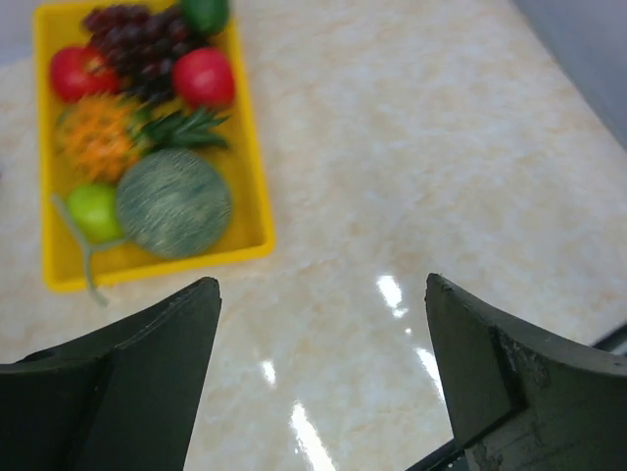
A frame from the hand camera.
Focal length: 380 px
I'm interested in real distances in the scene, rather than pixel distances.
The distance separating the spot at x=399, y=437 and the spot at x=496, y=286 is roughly 0.226 metres.
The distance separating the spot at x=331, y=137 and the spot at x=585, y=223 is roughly 0.378 metres.
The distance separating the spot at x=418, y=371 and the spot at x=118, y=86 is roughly 0.501 metres.
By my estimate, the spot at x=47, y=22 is 0.480 metres from the camera.
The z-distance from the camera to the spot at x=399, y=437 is 0.444 metres.
